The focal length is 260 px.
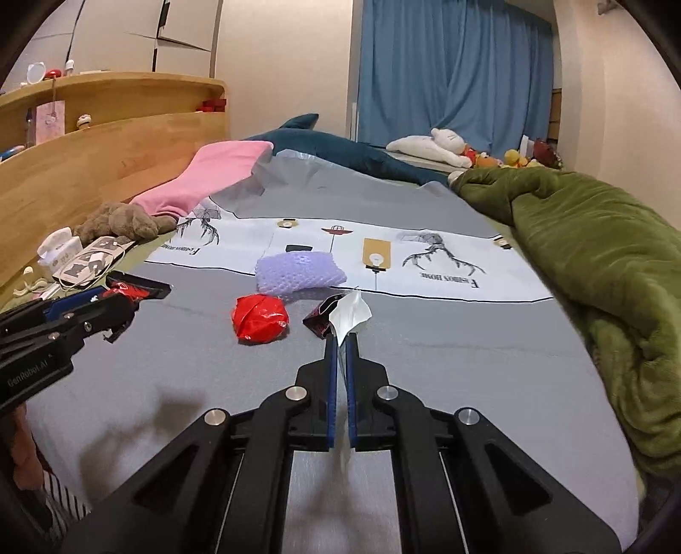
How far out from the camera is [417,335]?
0.354 m

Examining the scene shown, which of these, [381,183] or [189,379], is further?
[381,183]

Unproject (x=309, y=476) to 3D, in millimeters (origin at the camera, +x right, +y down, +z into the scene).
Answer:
(-28, 177, 185)

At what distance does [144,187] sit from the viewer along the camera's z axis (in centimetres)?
73.6

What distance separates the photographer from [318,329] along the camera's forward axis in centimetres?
35.2

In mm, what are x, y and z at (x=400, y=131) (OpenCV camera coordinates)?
(449, -1106, 1694)

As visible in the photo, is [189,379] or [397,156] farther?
[397,156]

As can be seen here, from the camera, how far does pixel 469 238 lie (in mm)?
655

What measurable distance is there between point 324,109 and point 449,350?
1285 mm

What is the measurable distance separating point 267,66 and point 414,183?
102.2cm

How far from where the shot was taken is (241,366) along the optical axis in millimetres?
287

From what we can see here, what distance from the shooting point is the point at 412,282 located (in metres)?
0.472

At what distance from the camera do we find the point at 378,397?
7.9cm

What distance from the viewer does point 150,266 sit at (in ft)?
1.519

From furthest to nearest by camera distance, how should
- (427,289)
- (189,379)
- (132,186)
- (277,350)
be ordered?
(132,186), (427,289), (277,350), (189,379)

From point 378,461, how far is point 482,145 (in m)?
1.931

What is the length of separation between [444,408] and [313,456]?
15.1cm
